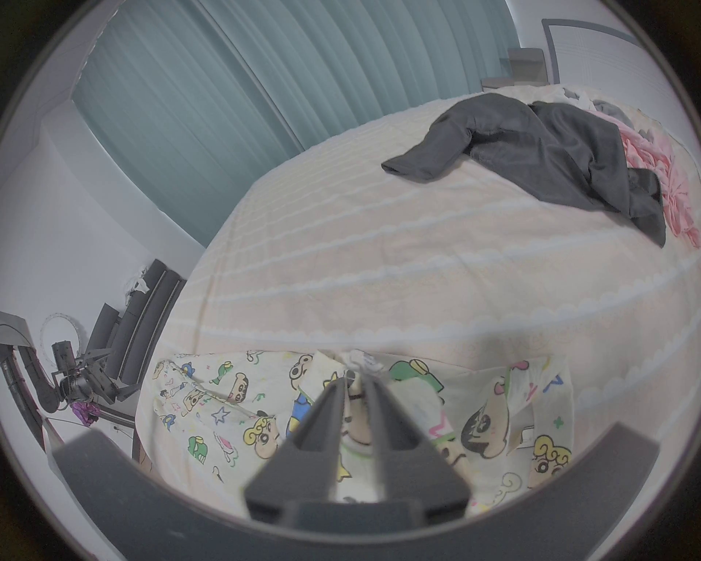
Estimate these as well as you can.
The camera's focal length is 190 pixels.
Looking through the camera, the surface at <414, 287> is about 7.7 inches away.
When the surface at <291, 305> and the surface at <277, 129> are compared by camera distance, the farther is the surface at <277, 129>.
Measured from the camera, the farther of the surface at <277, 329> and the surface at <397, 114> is the surface at <397, 114>.
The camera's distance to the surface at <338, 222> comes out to 13.1 inches.
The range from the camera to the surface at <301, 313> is 9.7 inches.
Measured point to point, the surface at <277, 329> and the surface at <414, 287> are 7.4 inches apart.
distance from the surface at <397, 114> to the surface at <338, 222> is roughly 33.0 inches
